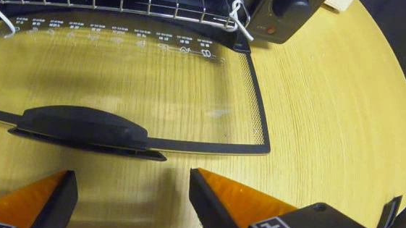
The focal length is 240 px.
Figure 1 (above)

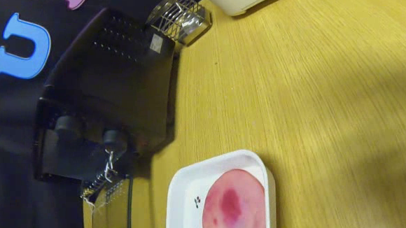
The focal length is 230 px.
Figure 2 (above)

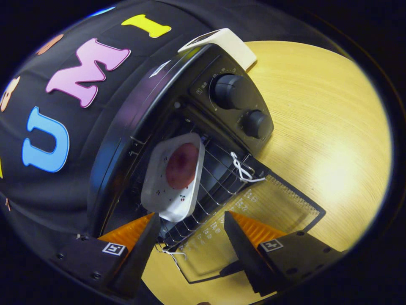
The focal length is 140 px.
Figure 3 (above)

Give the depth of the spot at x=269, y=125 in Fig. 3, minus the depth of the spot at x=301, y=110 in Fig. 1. -9.1 cm
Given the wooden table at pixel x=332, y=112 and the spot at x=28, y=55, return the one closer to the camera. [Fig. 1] The spot at x=28, y=55
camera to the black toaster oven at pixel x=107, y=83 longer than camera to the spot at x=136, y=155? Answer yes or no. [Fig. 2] No
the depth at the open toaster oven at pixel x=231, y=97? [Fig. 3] About 10.6 cm
